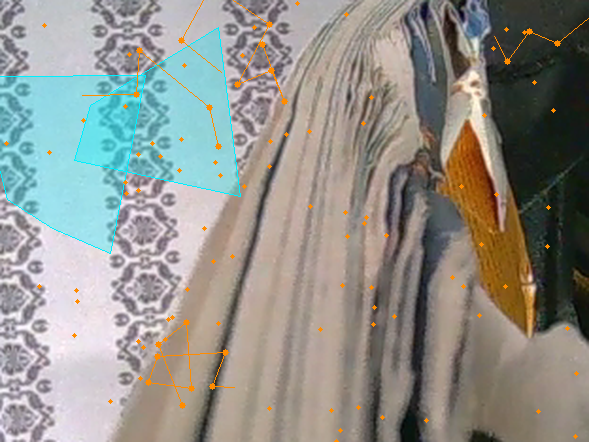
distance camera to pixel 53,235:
0.770 m
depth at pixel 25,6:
0.800 m
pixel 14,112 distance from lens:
0.783 m
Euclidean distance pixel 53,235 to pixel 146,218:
0.092 m
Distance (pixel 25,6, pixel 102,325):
0.332 m
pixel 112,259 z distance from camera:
0.773 m
